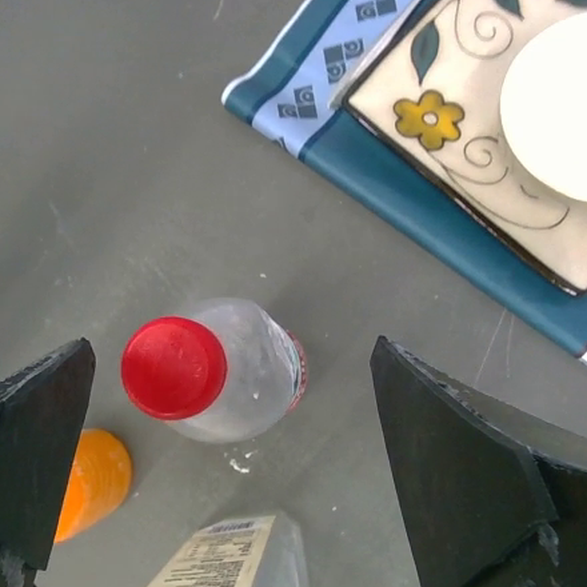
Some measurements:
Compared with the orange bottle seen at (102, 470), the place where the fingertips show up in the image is higher.
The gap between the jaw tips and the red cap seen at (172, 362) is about 0.8 inches.
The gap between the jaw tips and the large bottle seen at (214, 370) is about 0.4 inches.
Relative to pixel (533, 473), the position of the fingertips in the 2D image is higher.
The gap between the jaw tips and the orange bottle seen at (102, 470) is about 9.1 inches.
